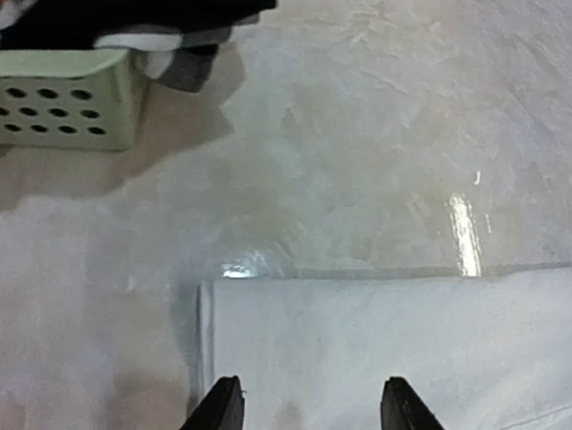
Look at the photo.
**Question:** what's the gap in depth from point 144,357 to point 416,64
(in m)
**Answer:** 0.090 metres

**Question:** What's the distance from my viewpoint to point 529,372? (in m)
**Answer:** 0.196 metres

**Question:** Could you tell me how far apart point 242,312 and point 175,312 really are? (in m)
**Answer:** 0.030 metres

